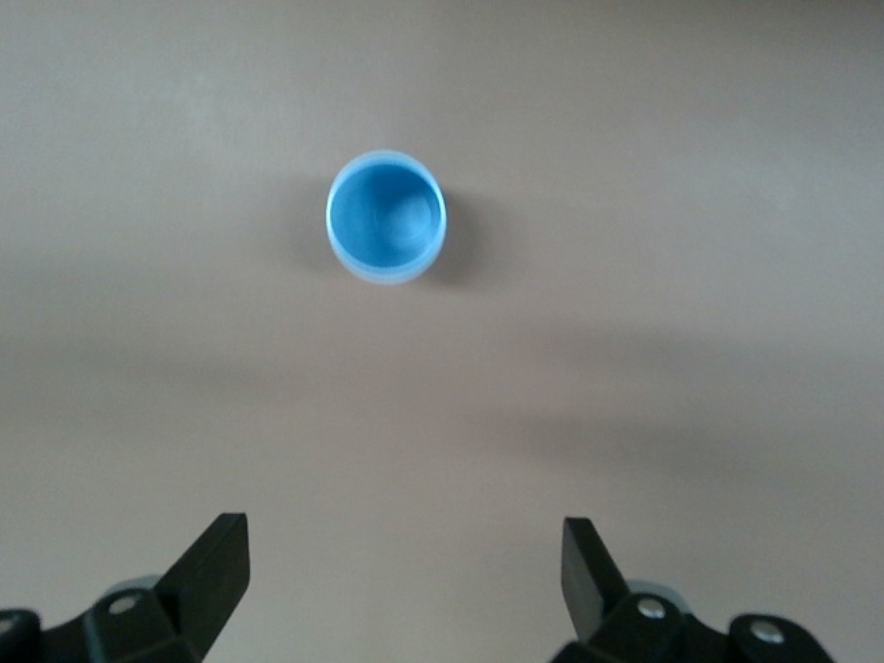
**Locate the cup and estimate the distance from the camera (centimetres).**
x=387, y=217, 44 centimetres

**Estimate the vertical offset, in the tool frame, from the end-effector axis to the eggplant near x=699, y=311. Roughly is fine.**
I can't answer that: there isn't an eggplant in the photo.

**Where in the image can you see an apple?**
No apple in view, so I can't say.

